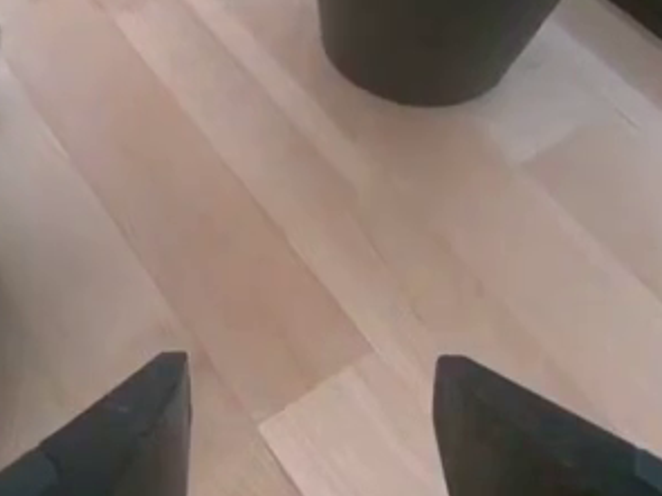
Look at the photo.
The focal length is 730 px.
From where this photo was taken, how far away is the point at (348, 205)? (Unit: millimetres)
approx. 272 mm

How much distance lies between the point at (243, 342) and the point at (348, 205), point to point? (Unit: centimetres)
approx. 6.7 cm

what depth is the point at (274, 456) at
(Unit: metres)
approx. 0.220 m

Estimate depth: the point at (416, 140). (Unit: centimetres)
approx. 29.2 cm

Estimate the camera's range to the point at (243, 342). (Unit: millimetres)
approx. 238 mm

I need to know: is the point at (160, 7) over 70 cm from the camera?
no

